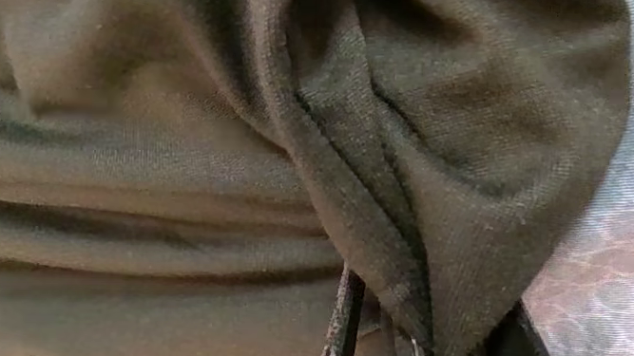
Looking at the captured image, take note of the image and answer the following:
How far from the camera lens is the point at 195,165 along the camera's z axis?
0.498 ft

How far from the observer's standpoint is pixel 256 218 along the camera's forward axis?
6.00 inches

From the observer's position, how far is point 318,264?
0.484ft

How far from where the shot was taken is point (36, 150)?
0.169m

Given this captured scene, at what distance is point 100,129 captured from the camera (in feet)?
0.534

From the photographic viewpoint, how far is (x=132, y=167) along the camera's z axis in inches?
6.26

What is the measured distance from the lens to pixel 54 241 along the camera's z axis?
7.03 inches

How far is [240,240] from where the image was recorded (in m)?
0.156
